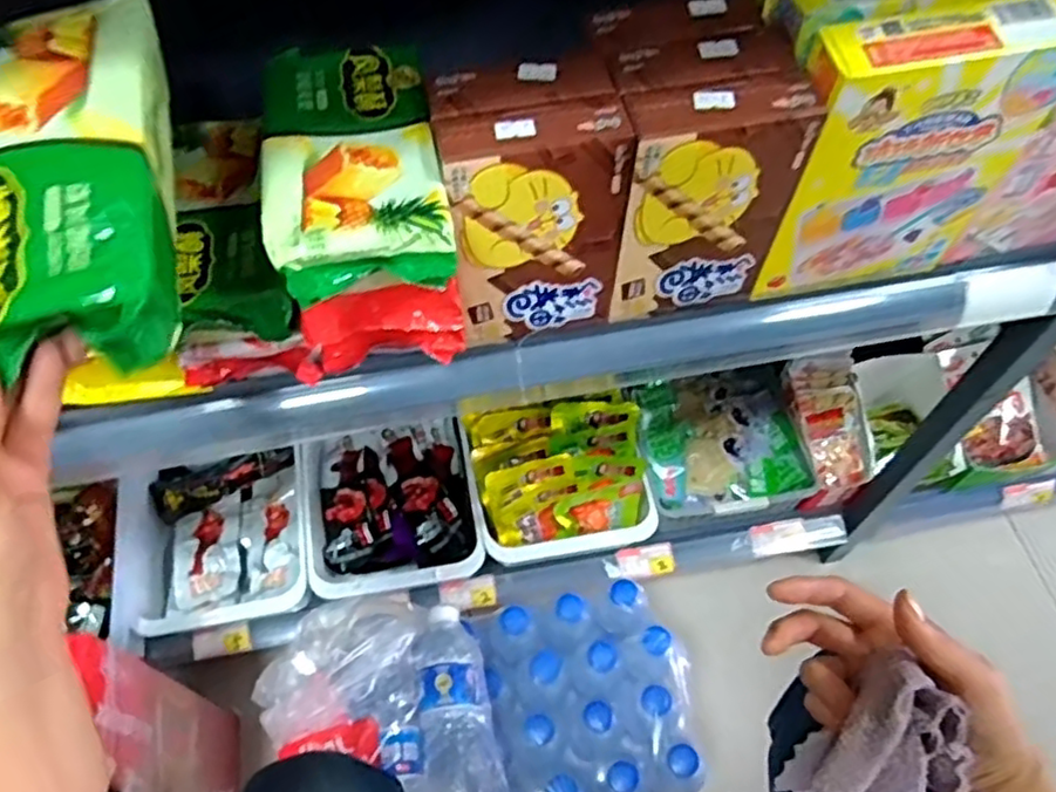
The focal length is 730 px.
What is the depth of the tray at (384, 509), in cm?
92.5
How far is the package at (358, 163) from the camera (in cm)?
42.3
